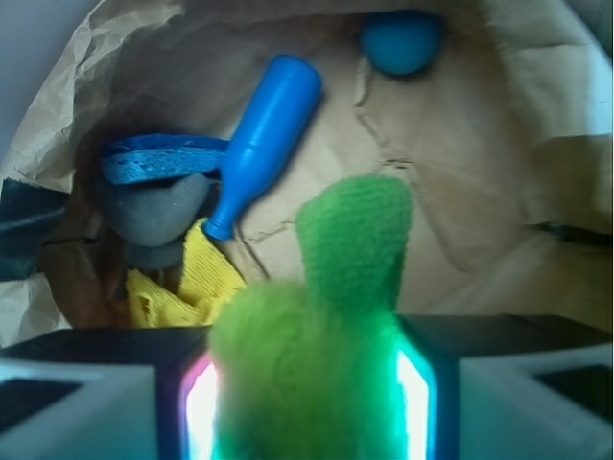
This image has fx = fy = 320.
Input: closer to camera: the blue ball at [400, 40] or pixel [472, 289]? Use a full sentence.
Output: Measured from the camera, the closer of the blue ball at [400, 40] and pixel [472, 289] is the blue ball at [400, 40].
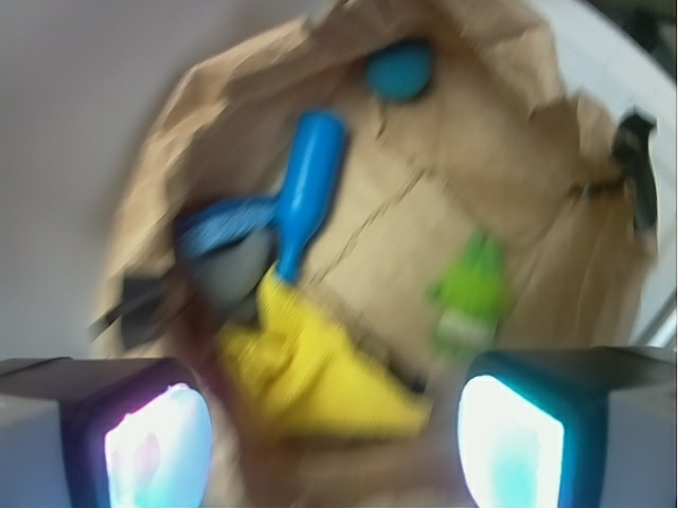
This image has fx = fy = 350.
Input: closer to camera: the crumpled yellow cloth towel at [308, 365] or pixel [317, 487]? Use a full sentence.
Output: Measured from the camera, the closer of the crumpled yellow cloth towel at [308, 365] and pixel [317, 487] is pixel [317, 487].
